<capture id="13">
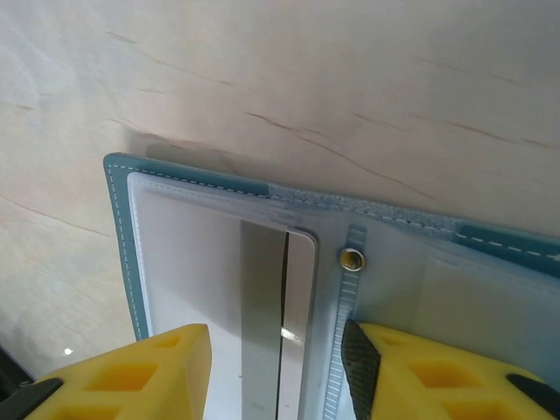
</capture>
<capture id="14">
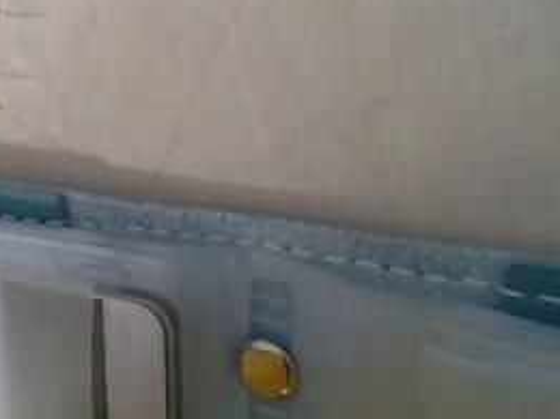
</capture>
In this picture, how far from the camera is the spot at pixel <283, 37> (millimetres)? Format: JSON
{"value_mm": 76}

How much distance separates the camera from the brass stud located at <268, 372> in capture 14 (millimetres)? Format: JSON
{"value_mm": 78}

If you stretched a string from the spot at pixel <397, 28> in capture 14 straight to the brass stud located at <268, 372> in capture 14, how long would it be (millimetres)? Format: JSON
{"value_mm": 32}

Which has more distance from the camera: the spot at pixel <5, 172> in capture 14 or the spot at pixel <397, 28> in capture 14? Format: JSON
{"value": "spot at pixel <5, 172> in capture 14"}

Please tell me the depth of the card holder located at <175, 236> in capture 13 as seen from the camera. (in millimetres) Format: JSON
{"value_mm": 104}

